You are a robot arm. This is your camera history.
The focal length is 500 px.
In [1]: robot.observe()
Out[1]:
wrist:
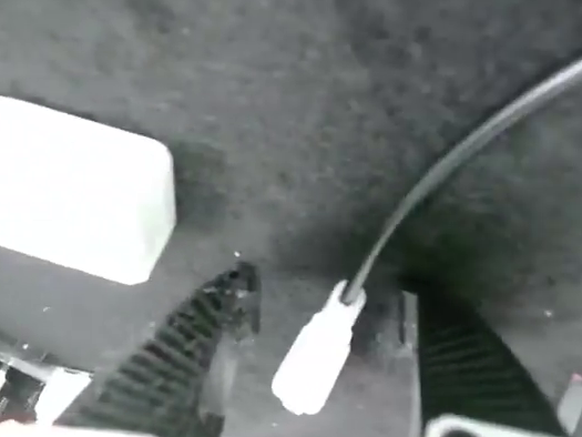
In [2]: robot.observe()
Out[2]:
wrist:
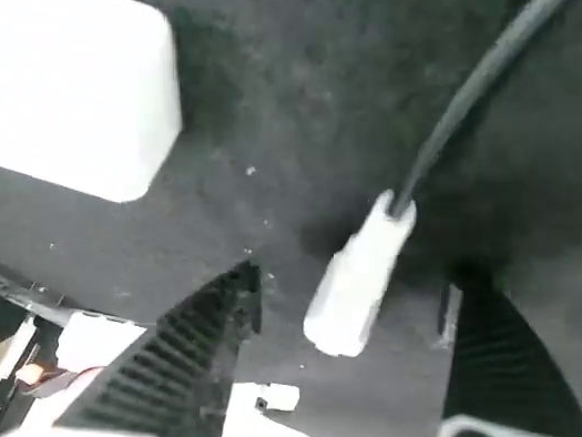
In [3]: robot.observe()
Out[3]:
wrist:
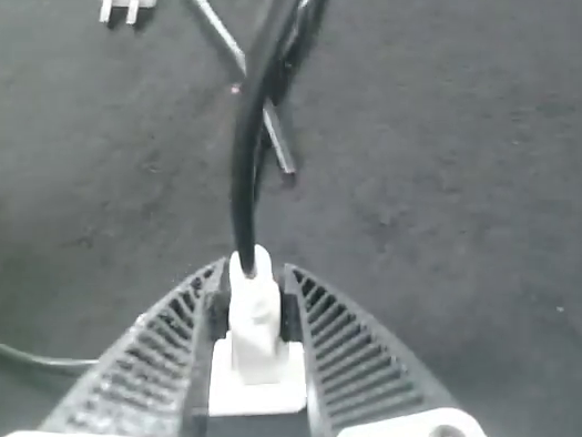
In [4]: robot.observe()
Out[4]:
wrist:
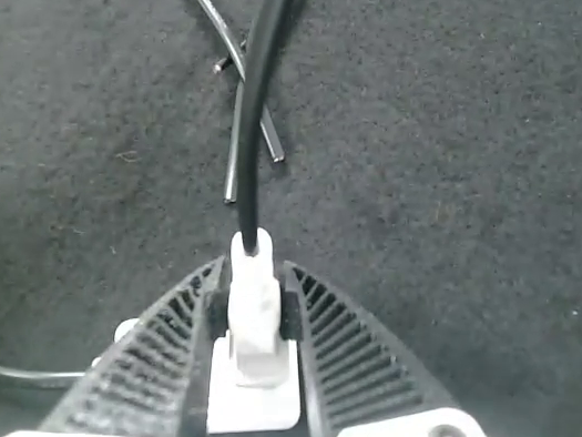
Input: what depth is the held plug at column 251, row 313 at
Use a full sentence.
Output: From the look of it, the held plug at column 251, row 313 is 12.0 centimeters from the camera.
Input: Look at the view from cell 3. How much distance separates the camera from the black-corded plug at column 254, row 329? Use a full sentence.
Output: From the look of it, the black-corded plug at column 254, row 329 is 12.2 centimeters from the camera.
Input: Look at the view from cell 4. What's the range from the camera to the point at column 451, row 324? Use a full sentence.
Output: The point at column 451, row 324 sits 15.0 centimeters from the camera.
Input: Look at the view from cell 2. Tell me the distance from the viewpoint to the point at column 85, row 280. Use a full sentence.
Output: The range from the camera to the point at column 85, row 280 is 19.8 centimeters.
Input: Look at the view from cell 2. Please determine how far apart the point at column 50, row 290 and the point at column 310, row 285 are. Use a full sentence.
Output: The Euclidean distance from the point at column 50, row 290 to the point at column 310, row 285 measures 13.5 centimeters.
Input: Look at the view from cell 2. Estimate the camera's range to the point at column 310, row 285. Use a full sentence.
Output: From the lens, the point at column 310, row 285 is about 14.4 centimeters away.
